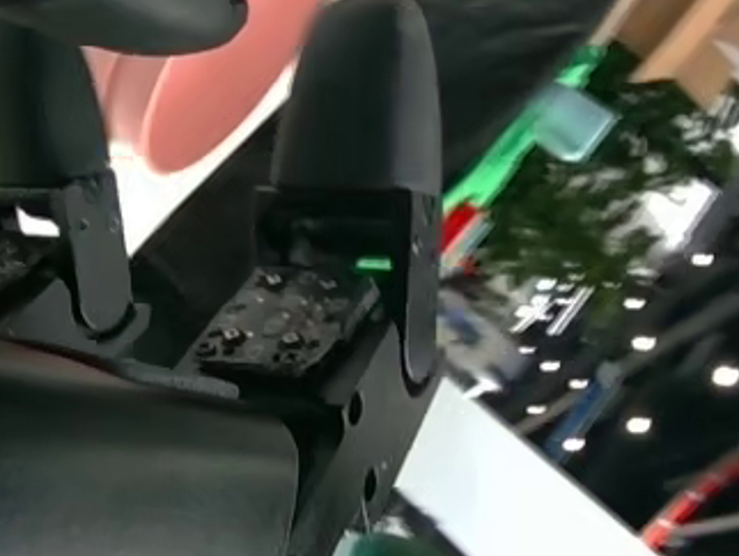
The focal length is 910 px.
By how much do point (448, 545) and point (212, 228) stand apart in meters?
0.56

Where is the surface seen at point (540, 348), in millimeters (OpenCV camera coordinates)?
(914, 368, 4977)

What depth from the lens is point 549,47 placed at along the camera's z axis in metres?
1.09

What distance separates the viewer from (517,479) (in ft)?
6.62

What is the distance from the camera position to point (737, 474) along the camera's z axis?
4433 millimetres

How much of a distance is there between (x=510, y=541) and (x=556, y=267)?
2052 millimetres

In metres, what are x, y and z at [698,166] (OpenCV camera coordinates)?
(1.362, -0.465, 3.792)

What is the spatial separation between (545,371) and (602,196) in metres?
1.53

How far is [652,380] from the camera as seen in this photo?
192.08 inches

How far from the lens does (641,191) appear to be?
3741 mm

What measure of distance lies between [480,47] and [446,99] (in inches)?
3.43

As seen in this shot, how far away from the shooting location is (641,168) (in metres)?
3.73

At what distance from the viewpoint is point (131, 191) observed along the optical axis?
1.722 feet

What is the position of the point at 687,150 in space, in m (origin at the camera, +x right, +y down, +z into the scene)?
(1.292, -0.523, 3.720)

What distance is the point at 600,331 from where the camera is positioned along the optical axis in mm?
4842

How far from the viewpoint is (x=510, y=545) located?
1.98 m
